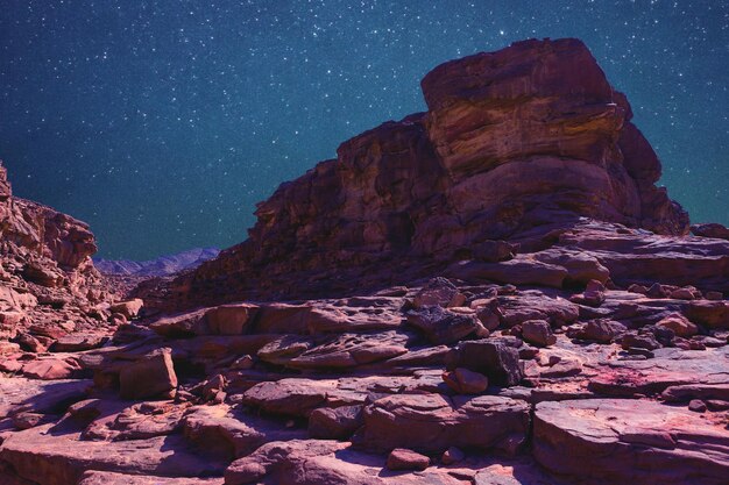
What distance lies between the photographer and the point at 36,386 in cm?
1226

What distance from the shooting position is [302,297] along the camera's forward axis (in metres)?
26.1

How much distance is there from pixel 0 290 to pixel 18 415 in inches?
825

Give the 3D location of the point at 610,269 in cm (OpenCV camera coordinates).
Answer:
(839, 91, 1465)

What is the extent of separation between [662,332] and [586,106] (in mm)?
18620

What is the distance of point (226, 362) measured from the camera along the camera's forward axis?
437 inches

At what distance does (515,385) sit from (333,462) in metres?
3.10

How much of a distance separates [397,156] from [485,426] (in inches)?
1204

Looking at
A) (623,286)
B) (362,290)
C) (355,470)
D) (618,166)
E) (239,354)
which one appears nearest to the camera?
(355,470)

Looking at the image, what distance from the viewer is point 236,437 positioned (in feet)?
23.2

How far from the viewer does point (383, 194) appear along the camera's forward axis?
34.9 m

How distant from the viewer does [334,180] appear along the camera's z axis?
136ft

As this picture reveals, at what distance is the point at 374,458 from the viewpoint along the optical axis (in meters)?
5.75

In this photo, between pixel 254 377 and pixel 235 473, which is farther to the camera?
pixel 254 377

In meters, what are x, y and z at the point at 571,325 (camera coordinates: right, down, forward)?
(4.98, 1.99, 10.37)

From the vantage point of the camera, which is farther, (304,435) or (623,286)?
(623,286)

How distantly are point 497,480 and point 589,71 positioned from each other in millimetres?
26220

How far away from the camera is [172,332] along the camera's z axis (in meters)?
12.8

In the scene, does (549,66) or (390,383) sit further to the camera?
(549,66)

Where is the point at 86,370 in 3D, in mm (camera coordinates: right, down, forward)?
(-8941, 4124, 13852)

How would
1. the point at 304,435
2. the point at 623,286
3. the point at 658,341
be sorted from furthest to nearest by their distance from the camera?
the point at 623,286, the point at 658,341, the point at 304,435

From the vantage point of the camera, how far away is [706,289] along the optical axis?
13.2 metres

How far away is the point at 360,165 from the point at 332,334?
27744 mm
